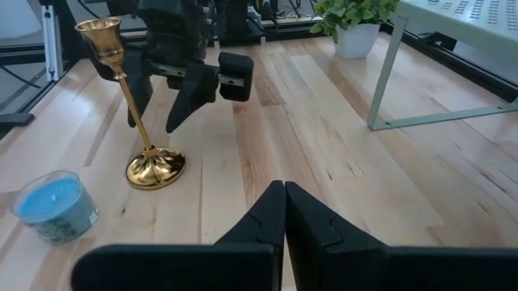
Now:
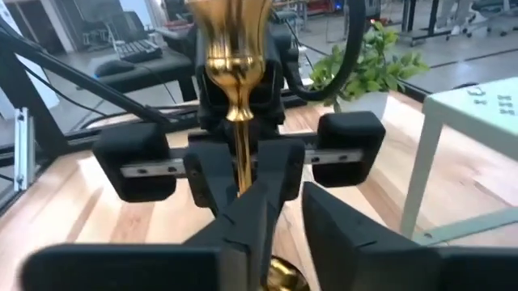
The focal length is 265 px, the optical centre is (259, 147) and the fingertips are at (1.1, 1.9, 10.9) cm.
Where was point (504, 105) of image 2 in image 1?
[446, 6]
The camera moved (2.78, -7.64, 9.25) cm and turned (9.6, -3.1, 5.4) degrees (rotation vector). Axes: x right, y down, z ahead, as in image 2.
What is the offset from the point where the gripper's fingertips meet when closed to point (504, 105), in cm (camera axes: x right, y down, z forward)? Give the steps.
Match in image 1: (446, 6)
Lens distortion: small
Corrected for the turn = (446, 6) rotated by (-9.6, 3.1, -5.4) degrees = (441, 38)
Disparity in y = 38 - 105 = -67 px
Pixels from centre = 38 - 147 = -109 px
Depth = (focal length * move down - pixels from centre * move ahead) / disparity = (265 * (-7.64) - (-109) * 9.25) / (-67) = (-2024.6 - (-1008.25)) / (-67) = -1016.35 / (-67) = 15.2 cm
Right of the camera = (x - centre x) * depth / focal length = (504 - 259) * 15.2 / 265 = 14.1 cm
Down from the camera = (y - centre y) * depth / focal length = (105 - 147) * 15.2 / 265 = -2.4 cm
Offset = (right, down, depth) - fingertips = (14.1, -2.4, 15.2) - (1.1, 1.9, 10.9) = (13.0, -4.3, 4.3) cm
If I closed now, would that point be between the fingertips? no
